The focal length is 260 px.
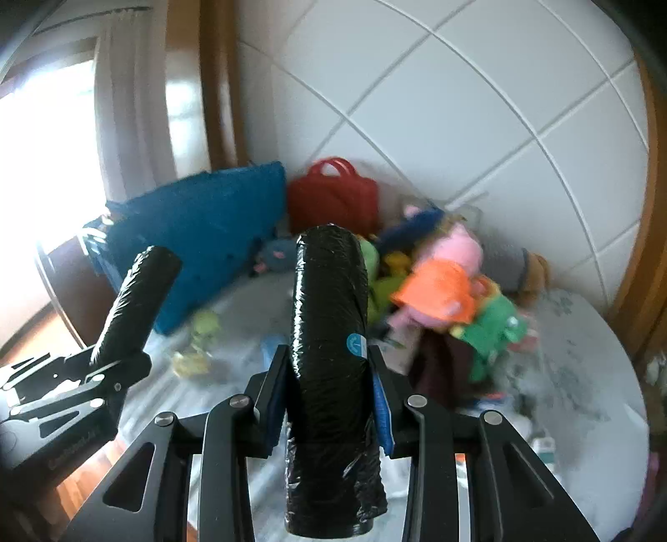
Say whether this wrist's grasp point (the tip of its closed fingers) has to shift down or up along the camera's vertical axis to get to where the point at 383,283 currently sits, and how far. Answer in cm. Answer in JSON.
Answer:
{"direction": "up", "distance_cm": 3.8}

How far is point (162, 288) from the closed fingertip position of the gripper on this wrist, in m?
0.128

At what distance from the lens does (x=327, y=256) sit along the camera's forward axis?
0.127m

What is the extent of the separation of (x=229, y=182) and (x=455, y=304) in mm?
564

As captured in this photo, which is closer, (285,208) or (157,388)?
(157,388)

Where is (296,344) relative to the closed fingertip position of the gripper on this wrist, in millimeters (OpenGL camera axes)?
(-15, 11, 22)

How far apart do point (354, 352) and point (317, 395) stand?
0.076ft

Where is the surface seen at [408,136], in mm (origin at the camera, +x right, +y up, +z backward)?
(241, 445, -653)

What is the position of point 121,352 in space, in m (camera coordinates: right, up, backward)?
(-0.133, -0.043, -0.121)

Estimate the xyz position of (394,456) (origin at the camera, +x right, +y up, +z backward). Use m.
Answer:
(0.019, -0.050, -0.061)

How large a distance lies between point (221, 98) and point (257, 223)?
597 millimetres

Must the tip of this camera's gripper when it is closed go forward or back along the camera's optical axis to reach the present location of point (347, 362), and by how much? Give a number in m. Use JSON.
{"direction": "back", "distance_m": 0.030}

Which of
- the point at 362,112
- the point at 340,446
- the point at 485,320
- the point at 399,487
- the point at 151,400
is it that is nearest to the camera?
the point at 340,446

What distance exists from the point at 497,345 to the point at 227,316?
0.563 meters

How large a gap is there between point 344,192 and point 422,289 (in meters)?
0.449

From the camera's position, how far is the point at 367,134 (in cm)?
70.9

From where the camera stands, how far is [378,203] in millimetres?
755

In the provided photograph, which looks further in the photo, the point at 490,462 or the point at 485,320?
the point at 485,320

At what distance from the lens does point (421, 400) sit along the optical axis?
0.237 feet

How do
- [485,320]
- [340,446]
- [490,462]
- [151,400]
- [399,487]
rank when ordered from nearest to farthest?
1. [490,462]
2. [340,446]
3. [399,487]
4. [485,320]
5. [151,400]

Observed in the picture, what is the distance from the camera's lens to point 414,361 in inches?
15.16

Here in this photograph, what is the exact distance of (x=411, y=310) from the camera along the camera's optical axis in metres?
0.376

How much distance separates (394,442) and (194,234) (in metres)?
0.571

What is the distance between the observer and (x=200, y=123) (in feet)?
2.591

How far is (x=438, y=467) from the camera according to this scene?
46mm

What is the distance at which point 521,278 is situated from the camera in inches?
20.09

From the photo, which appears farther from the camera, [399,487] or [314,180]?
[314,180]
